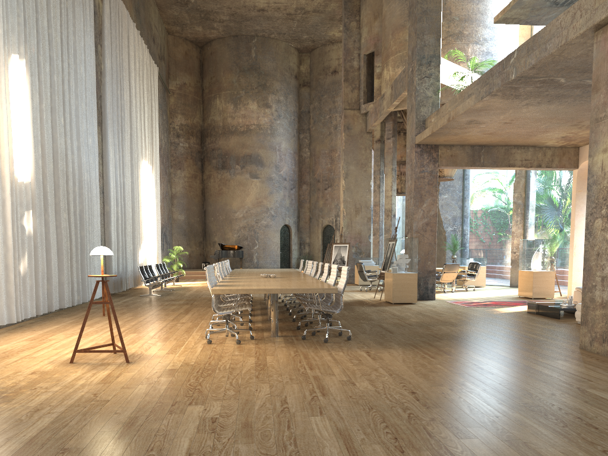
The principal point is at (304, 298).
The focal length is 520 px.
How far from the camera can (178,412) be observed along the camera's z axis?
399cm

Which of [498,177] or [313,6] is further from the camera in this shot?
[498,177]

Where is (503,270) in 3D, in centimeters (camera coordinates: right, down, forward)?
(1295, -183, 3391)

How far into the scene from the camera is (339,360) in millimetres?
5886

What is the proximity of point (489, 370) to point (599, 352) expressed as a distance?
5.96ft

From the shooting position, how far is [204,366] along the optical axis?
5.58 metres

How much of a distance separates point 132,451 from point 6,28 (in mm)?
8148

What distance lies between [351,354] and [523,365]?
6.26 ft

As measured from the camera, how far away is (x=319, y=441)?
11.1 ft

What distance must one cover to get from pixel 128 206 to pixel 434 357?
41.7 feet

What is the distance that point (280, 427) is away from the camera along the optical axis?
3655 mm

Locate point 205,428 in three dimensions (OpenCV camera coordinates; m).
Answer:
(-0.68, 0.90, 3.63)

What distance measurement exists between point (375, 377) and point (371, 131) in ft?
52.8

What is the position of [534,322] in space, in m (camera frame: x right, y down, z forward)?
(4.02, 0.41, 9.11)

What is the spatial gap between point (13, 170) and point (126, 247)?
291 inches

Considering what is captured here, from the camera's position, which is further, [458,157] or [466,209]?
[466,209]

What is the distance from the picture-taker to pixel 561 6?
10.6m

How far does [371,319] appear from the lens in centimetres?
951

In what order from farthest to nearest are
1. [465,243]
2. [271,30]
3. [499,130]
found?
[465,243], [271,30], [499,130]

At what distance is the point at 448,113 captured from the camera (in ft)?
34.8

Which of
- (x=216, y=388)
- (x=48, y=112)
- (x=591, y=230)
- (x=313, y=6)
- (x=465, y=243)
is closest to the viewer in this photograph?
(x=216, y=388)

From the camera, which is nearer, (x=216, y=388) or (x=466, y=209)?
(x=216, y=388)

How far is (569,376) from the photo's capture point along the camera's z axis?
5131 millimetres
